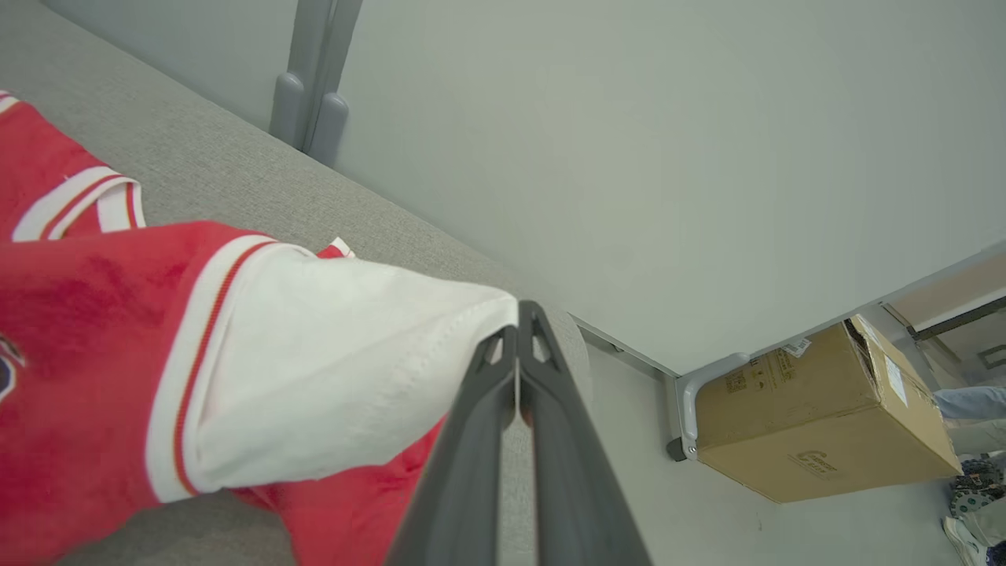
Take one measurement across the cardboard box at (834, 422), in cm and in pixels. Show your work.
True size ≈ 44.7 cm
Opposite edges: (715, 468), (927, 388)
Size in the image = √((927 − 715)² + (468 − 388)²) = 227 px
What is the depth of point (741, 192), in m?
0.539
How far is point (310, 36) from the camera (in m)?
0.479
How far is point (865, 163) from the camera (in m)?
0.471
